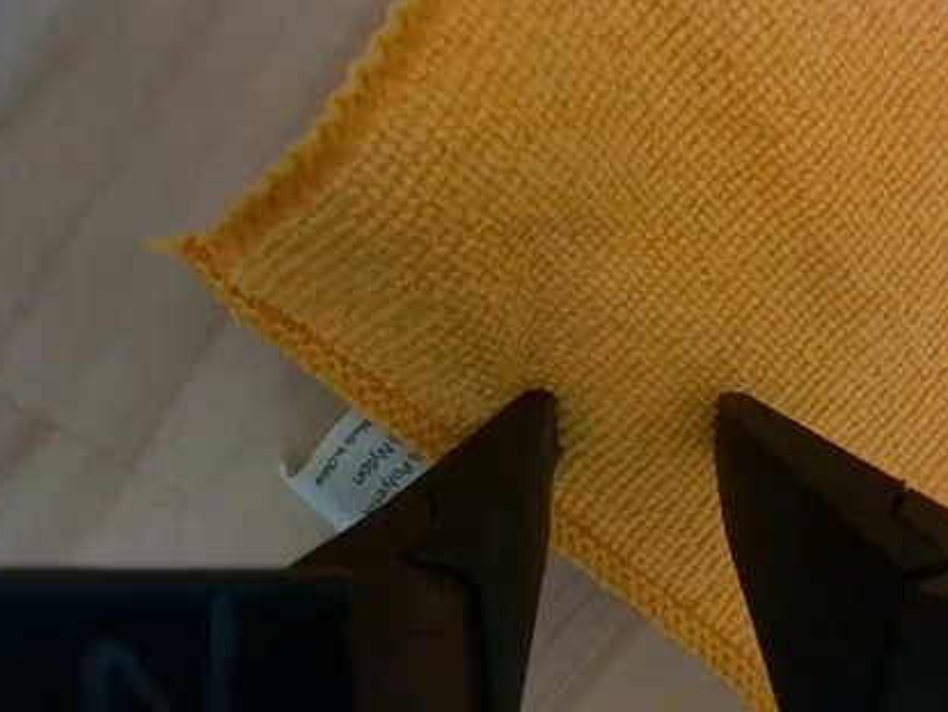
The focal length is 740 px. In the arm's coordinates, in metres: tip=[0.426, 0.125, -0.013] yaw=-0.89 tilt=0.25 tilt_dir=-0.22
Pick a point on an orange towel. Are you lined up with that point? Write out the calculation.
Orange towel: pixel (839, 152)
Going straight down, the gripper lands at: (645, 436)
Offset right in the image ~ 0.027 m
Offset up in the image ~ 0.041 m
Image right, in the arm's axes = (cos(yaw), sin(yaw)) = (cos(-0.89), sin(-0.89)) = (0.629, -0.777)
Image up, in the arm's axes = (-sin(yaw), cos(yaw)) = (0.777, 0.629)
Move = offset right * image right + offset up * image up = 0.027 * (0.629, -0.777) + 0.041 * (0.777, 0.629) = (0.049, 0.005) m
New position = tip + move = (0.426, 0.125) + (0.049, 0.005) = (0.475, 0.130) m
Length of the move = sqrt(0.049**2 + 0.005**2) = 0.049 m
Lined up (within 0.02 m)? 0.049 >= 0.02, so no
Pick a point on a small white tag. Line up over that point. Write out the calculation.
Small white tag: pixel (360, 468)
Going straight down, the gripper lands at: (645, 436)
Offset right in the image ~ -0.041 m
Offset up in the image ~ 0.001 m
Image right, in the arm's axes = (cos(yaw), sin(yaw)) = (cos(-0.89), sin(-0.89)) = (0.629, -0.777)
Image up, in the arm's axes = (-sin(yaw), cos(yaw)) = (0.777, 0.629)
Move = offset right * image right + offset up * image up = -0.041 * (0.629, -0.777) + 0.001 * (0.777, 0.629) = (-0.025, 0.032) m
New position = tip + move = (0.426, 0.125) + (-0.025, 0.032) = (0.401, 0.157) m
Length of the move = sqrt((-0.025)**2 + 0.032**2) = 0.041 m
Already lined up (within 0.02 m)? 0.041 >= 0.02, so no
